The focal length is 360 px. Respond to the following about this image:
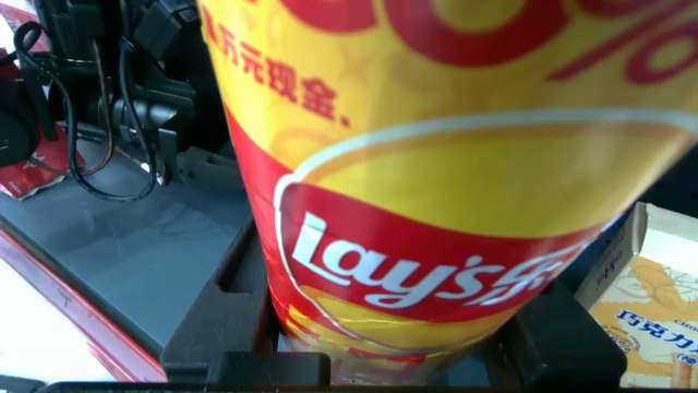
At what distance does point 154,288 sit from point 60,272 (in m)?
0.11

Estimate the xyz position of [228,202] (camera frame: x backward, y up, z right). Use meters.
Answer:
(-0.421, -0.008, -0.139)

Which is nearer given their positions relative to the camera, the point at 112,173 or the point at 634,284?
the point at 634,284

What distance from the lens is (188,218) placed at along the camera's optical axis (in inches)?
16.11

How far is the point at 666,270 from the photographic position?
15.1 centimetres

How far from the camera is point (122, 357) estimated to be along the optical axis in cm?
31.0

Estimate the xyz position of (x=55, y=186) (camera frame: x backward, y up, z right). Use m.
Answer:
(-0.462, 0.013, -0.380)

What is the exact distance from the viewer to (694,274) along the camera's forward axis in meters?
0.15

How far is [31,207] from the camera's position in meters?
0.43

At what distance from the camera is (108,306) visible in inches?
12.87

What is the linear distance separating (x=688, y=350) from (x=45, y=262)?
0.52m

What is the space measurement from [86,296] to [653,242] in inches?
17.10

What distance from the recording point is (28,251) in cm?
38.4

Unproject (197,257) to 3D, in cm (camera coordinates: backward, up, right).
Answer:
(-36.7, -6.3, -15.3)

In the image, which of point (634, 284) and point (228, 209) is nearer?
point (634, 284)

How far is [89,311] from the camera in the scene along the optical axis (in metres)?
0.33

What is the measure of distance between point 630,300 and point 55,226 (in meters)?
0.53

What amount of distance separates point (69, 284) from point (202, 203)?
0.15 m

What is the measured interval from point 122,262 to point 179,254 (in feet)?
0.19

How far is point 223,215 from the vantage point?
1.346 feet
